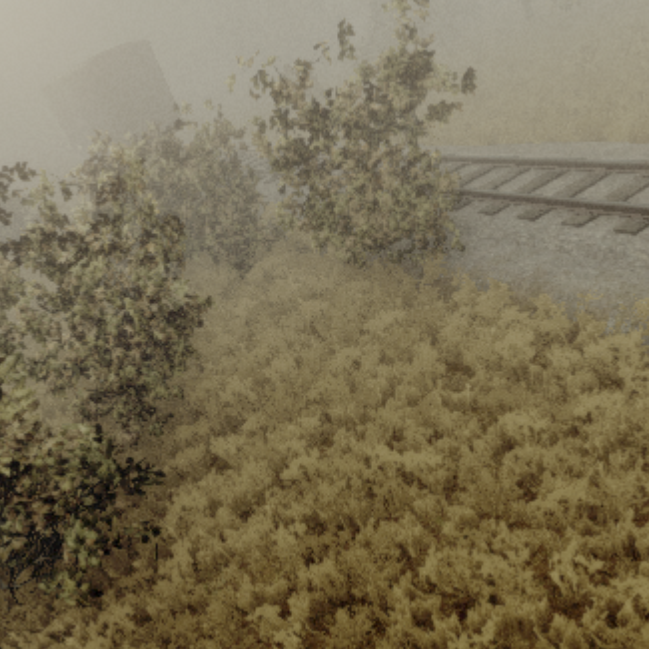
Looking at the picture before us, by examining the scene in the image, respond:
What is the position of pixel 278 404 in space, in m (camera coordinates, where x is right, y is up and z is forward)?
(-0.66, -1.22, 9.37)

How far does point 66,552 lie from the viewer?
6.63 metres

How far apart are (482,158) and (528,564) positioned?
11049 millimetres

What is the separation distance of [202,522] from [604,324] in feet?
19.3

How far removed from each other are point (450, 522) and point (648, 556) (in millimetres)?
1923

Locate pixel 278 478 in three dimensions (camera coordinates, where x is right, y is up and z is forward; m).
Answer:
(-0.63, -2.16, 8.65)

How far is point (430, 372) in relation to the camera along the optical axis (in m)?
8.95

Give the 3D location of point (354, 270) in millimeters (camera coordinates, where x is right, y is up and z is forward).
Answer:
(603, 945, 12736)

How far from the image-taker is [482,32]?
112 ft

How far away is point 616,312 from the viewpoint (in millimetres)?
8600

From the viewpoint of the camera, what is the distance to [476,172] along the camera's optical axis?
14.9 metres

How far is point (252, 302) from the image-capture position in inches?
542

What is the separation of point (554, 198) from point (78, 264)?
7.85 m

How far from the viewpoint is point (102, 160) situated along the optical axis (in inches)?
587

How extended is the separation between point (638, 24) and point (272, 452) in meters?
21.0

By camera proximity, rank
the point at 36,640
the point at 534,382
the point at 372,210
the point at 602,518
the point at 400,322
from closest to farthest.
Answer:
the point at 602,518 → the point at 36,640 → the point at 534,382 → the point at 400,322 → the point at 372,210

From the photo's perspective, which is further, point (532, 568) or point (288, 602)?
point (288, 602)

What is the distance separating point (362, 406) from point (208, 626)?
3.78m

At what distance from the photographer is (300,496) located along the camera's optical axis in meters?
7.86

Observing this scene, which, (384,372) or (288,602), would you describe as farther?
(384,372)

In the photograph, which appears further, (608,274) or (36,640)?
(608,274)

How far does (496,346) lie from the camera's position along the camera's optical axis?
28.5 feet

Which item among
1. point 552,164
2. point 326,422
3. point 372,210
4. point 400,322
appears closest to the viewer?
point 326,422
